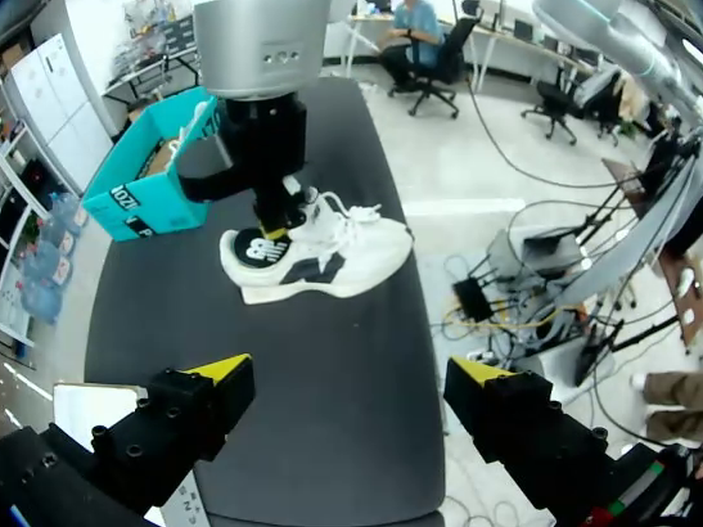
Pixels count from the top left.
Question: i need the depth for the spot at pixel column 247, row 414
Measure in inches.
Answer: roughly 13.1 in

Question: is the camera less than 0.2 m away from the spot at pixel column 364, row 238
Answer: no

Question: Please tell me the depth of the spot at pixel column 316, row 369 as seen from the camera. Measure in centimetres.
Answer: roughly 36.8 cm

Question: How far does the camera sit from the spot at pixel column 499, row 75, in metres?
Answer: roughly 2.693 m

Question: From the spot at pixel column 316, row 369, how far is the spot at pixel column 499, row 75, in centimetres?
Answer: roughly 419.2 cm

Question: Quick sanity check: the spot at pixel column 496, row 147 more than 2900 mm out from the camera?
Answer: no

